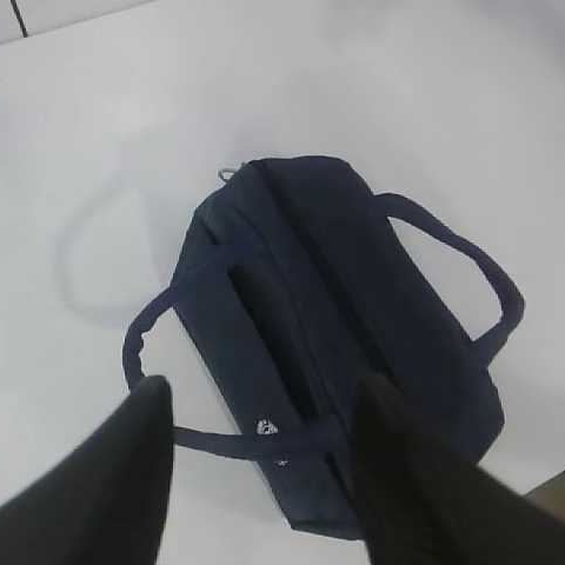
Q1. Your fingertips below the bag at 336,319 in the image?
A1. Yes.

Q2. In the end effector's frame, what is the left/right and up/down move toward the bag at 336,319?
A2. Move 3.5 centimetres right and 4.6 centimetres down.

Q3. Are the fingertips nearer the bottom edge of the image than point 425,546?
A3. No.

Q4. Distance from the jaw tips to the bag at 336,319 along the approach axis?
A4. 14.6 centimetres ahead.

